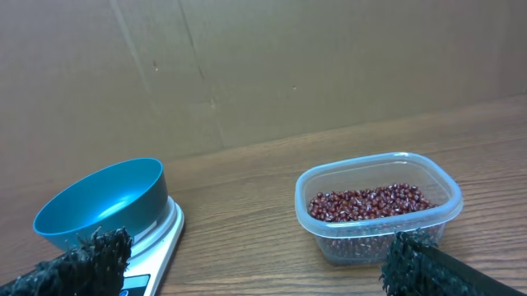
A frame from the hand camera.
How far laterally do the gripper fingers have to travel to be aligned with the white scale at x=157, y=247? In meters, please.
Left by 0.139 meters.

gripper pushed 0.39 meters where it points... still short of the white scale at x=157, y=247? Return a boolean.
False

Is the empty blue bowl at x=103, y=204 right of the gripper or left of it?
Left.

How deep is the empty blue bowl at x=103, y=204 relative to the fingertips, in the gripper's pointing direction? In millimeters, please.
275 millimeters.

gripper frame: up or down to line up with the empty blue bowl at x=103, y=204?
Down.

